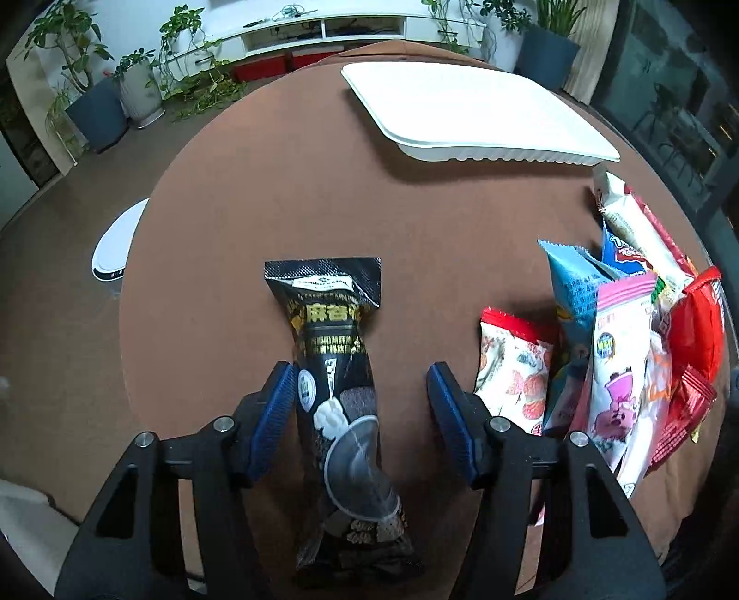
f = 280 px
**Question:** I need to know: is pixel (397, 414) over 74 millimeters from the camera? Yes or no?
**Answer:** yes

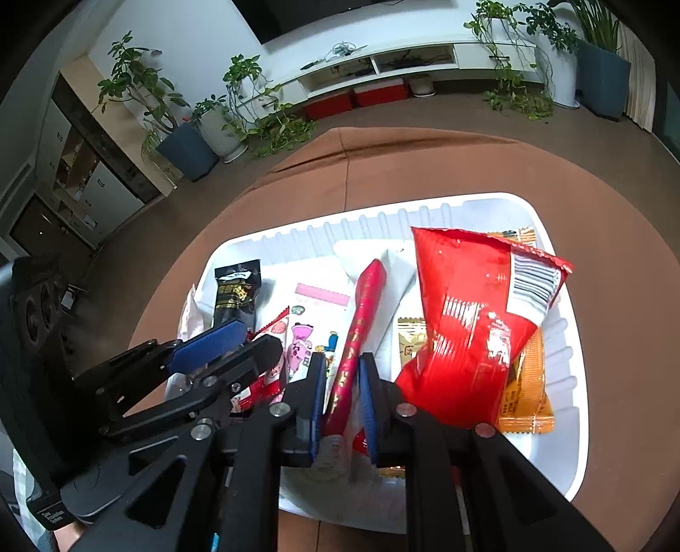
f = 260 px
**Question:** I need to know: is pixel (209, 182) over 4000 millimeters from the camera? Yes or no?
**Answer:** no

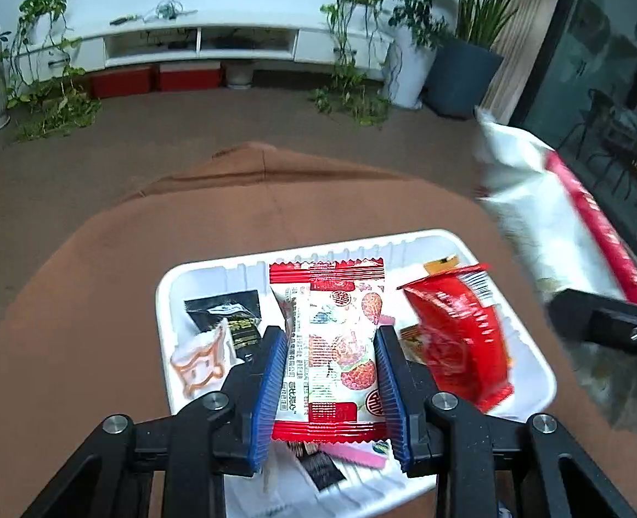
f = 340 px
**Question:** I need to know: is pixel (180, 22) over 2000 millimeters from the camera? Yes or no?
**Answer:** no

